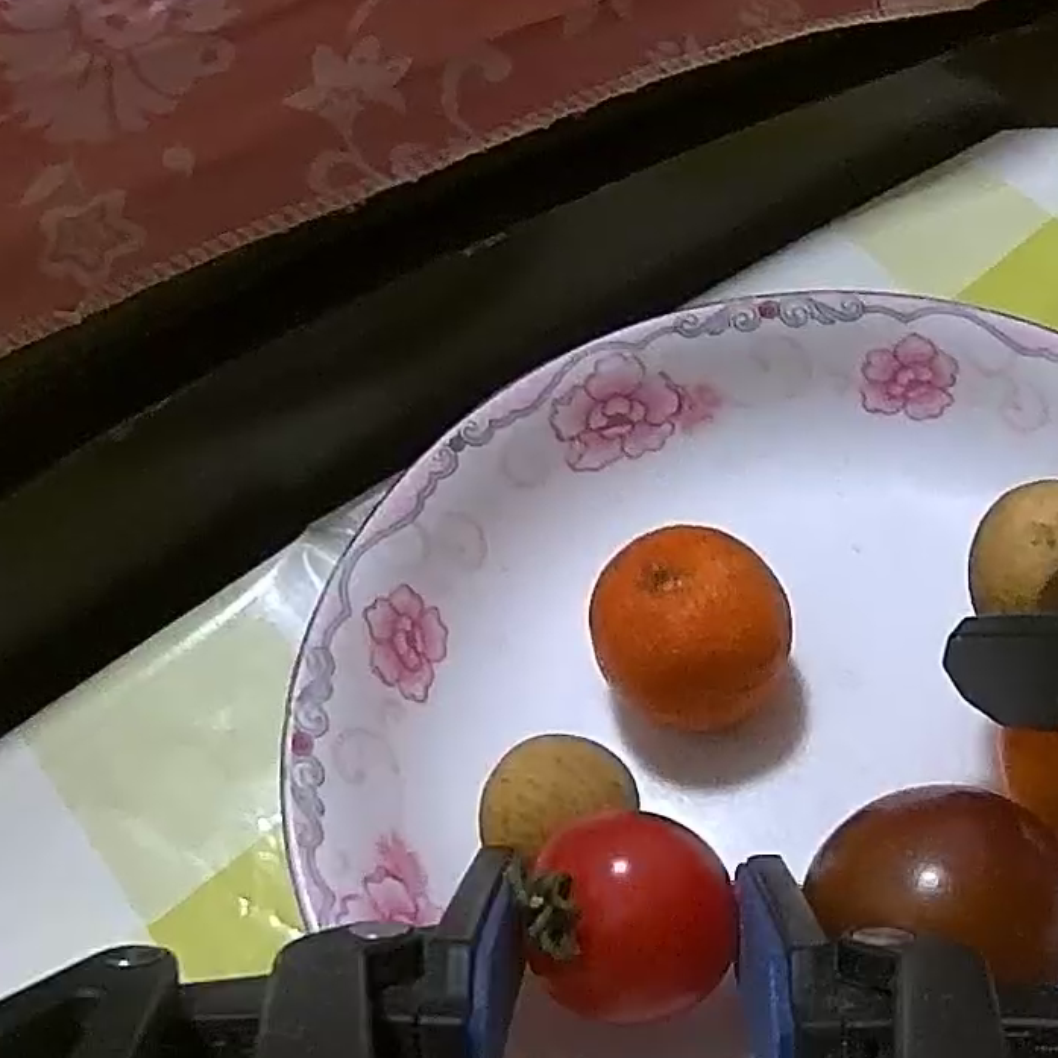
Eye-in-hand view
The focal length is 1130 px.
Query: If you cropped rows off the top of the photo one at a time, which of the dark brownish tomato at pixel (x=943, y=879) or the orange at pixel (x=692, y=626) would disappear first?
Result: The orange.
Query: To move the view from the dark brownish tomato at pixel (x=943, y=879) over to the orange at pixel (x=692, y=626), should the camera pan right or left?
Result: Left.
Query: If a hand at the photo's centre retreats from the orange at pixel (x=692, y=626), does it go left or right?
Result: Left.
